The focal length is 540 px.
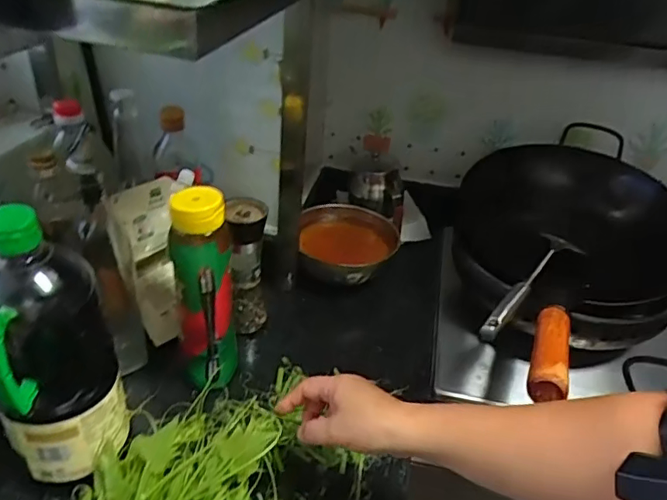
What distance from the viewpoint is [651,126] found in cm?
85.7

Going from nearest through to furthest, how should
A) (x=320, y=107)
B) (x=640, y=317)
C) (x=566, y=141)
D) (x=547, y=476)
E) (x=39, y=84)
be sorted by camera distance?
(x=547, y=476)
(x=640, y=317)
(x=39, y=84)
(x=566, y=141)
(x=320, y=107)

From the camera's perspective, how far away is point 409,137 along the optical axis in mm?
1016

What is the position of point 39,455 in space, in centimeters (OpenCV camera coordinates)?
(-26.6, 18.6, 48.7)

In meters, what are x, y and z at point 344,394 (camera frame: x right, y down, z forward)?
(0.010, 0.128, 0.478)

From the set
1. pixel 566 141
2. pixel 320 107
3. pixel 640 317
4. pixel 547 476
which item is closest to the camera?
pixel 547 476

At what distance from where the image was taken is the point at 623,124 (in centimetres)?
84.8

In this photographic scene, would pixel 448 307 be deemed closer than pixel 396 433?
No

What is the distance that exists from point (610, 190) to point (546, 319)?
0.375 metres

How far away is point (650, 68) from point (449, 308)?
437 millimetres

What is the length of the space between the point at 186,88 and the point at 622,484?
2.194ft

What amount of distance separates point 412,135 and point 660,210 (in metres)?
0.430

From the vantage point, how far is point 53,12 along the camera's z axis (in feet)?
1.382

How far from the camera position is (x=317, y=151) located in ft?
3.504

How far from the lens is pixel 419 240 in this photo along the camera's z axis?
0.947 m

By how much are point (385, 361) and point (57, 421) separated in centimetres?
39.1

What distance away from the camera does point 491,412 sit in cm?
42.6

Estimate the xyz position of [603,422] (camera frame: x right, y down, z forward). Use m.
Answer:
(0.192, 0.123, 0.382)

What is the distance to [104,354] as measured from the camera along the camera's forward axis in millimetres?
509

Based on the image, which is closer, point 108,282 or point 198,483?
point 198,483

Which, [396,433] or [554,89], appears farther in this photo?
[554,89]

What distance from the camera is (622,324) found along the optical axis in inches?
25.34

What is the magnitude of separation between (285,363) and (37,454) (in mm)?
295
